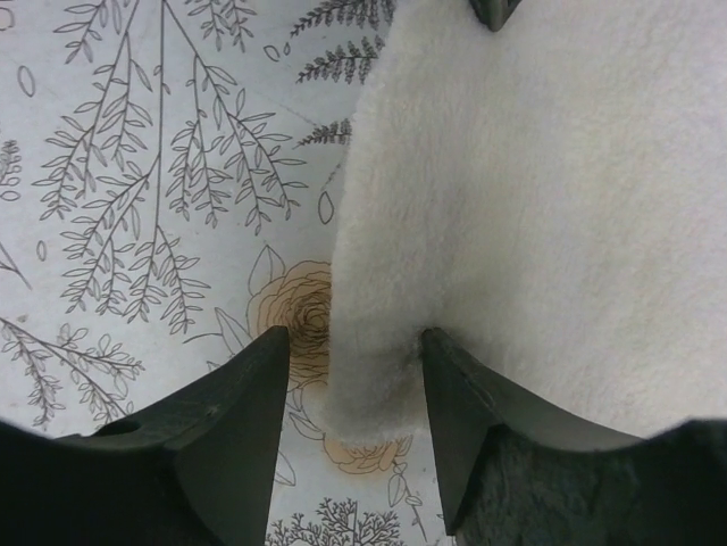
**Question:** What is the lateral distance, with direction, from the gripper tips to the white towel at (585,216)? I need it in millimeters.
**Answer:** About 66 mm to the right.

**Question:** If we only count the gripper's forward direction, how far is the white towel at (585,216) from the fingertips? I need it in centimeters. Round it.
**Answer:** Still 2 cm.

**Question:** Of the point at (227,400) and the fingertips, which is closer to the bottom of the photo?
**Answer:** The point at (227,400) is closer to the bottom edge than the fingertips.

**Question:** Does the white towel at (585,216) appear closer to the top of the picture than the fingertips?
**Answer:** Yes.

